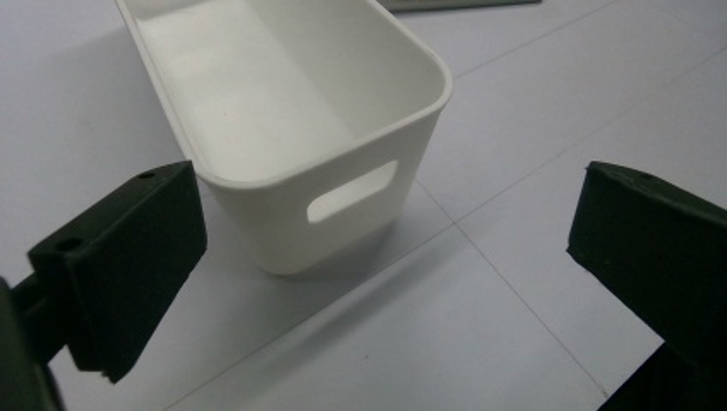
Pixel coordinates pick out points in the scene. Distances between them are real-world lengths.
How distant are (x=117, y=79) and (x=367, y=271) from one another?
22.6 cm

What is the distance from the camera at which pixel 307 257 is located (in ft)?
0.591

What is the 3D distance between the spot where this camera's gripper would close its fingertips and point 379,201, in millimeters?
64

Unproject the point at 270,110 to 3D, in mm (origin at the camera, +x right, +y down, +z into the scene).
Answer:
(-63, -64, 251)

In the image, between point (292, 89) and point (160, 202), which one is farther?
point (292, 89)

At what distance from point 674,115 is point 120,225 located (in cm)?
34.2

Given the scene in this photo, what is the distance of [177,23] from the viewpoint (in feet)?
0.962

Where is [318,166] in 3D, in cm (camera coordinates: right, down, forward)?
(-1.4, -1.2, 11.8)

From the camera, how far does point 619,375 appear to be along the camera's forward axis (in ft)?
0.577

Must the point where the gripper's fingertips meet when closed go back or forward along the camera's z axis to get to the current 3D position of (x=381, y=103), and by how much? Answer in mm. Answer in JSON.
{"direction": "forward", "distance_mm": 82}

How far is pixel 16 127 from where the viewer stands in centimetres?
23.7

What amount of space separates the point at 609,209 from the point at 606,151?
0.682 ft

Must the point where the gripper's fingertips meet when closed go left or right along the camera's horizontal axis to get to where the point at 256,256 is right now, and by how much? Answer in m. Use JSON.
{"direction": "left", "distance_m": 0.053}

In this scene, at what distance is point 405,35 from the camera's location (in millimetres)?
150

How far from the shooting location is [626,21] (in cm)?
32.3

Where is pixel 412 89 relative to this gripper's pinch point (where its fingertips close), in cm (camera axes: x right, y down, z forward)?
(1.6, -4.6, 5.4)

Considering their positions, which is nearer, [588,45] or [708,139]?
[708,139]

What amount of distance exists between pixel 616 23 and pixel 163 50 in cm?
37.5

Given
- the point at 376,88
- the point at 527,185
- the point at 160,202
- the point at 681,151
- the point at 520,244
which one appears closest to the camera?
the point at 160,202

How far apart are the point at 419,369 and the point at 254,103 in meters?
0.194

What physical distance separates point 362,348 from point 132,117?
21.0 centimetres

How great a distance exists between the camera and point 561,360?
0.178 m

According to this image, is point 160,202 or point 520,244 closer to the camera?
point 160,202

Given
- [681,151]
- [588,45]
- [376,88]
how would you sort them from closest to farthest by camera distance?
1. [376,88]
2. [681,151]
3. [588,45]

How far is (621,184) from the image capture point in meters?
0.072

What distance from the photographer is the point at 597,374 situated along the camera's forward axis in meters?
0.176

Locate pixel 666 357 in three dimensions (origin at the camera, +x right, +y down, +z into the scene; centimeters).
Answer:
(14.7, 7.4, 17.9)
